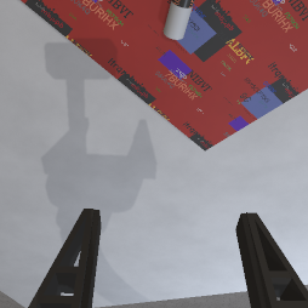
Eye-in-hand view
1. Does pixel (140,145) lie farther from the camera than pixel (273,40)? True or false?
true
2. Would you say pixel (29,103) sits under 49cm away from the camera? True or false?
true
3. Which object, pixel (5,61) or pixel (255,169), has more distance to the camera?
pixel (255,169)
4. Estimate how far pixel (273,40) lies from pixel (29,103) in the physical scene.
around 24.1cm
5. Does pixel (125,263) lie beyond 30cm of the camera? True or false?
true
